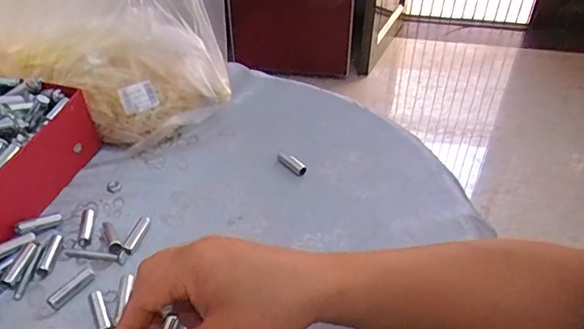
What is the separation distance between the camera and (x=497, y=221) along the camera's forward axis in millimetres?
1664

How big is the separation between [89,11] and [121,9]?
0.034 meters

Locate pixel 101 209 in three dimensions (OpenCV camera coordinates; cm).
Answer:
(-18.8, 4.5, 47.6)

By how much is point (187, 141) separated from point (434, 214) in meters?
0.290

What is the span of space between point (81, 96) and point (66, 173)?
0.082 meters

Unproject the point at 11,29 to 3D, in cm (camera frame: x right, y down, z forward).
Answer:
(-32.4, -15.5, 55.4)

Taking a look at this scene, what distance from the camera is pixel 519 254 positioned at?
353 millimetres

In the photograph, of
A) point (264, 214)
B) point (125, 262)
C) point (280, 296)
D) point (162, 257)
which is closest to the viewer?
point (280, 296)

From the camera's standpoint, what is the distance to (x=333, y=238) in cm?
45.7

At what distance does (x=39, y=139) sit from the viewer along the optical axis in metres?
0.462

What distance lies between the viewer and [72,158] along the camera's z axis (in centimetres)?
50.8

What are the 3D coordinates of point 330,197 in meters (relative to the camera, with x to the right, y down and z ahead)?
(0.040, 0.035, 0.502)

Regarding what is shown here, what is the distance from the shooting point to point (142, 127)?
0.537 m

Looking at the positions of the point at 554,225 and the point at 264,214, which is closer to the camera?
the point at 264,214

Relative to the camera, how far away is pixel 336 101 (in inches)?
25.66

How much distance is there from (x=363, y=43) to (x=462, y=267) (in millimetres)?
1961

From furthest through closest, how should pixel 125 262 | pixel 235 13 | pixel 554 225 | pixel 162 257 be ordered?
pixel 235 13, pixel 554 225, pixel 125 262, pixel 162 257

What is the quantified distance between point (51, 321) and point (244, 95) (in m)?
0.372

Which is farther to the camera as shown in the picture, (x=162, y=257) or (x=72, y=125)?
(x=72, y=125)

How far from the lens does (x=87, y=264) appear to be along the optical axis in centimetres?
42.5

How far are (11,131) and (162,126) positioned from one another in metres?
0.151

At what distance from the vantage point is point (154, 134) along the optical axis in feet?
1.801

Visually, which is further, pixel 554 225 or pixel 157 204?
pixel 554 225
